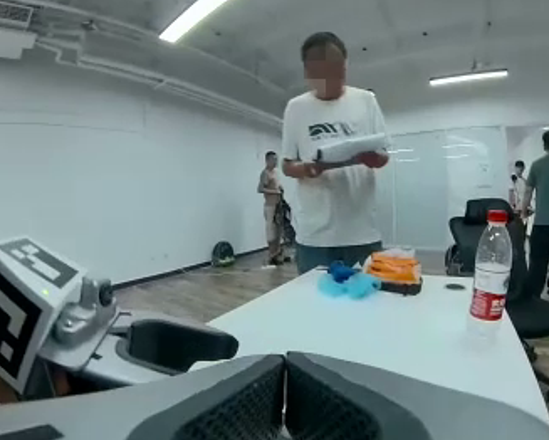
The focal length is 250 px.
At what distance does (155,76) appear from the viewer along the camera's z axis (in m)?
3.024

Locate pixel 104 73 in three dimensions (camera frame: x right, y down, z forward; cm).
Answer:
(-239.7, -207.5, 295.4)

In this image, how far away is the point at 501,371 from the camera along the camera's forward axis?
261mm

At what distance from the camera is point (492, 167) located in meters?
3.753

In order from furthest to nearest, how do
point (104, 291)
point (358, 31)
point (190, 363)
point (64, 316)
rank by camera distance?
point (358, 31)
point (190, 363)
point (104, 291)
point (64, 316)

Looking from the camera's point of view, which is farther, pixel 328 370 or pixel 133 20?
pixel 133 20

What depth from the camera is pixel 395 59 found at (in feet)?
13.248

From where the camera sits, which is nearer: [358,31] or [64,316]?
[64,316]

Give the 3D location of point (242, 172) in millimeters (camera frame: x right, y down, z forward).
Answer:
(-634, -950, 4977)

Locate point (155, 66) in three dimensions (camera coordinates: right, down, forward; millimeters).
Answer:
(-1721, -2208, 3181)

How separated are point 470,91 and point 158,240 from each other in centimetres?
630.3

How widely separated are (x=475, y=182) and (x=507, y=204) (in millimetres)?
3438

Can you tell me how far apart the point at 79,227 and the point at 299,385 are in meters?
3.759

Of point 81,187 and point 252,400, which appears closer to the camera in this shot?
point 252,400

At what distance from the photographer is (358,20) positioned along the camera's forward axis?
3.239 m

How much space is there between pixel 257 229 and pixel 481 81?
5.487 m

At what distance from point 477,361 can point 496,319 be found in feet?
0.311

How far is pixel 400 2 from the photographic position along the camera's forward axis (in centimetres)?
272.9

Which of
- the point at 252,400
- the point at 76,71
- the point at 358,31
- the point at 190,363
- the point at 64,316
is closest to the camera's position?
the point at 252,400

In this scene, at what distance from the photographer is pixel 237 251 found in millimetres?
4911

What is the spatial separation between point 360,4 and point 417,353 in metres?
4.271

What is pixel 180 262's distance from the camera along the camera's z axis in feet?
13.123

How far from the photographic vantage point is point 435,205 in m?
4.355
